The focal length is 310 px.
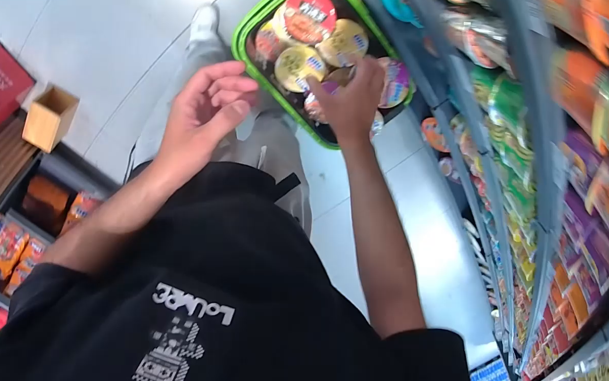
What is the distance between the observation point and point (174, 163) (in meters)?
0.297

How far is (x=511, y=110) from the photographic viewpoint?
50.2cm

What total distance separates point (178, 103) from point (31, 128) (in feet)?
4.111

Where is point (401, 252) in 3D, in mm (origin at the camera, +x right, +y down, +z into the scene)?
(148, 91, 450)

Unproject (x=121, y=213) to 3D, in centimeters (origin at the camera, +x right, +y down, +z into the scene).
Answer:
(-19.8, 2.3, 29.8)

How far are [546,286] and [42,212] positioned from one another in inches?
85.35

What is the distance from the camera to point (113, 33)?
103.4cm

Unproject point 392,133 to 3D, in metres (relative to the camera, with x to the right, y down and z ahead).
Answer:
(0.480, -0.311, 1.634)

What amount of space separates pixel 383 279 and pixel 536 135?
350 mm

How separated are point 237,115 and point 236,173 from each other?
8.37 inches

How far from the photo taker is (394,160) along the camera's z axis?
178.3 centimetres

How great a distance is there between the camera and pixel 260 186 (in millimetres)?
502

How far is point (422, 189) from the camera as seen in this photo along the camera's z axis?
6.261 ft

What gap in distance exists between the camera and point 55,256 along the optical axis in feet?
0.918

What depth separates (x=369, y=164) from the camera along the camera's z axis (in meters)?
0.484

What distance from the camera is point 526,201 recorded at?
2.037 feet

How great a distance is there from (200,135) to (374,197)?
28.0 centimetres

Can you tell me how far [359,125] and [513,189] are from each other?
1.617 feet
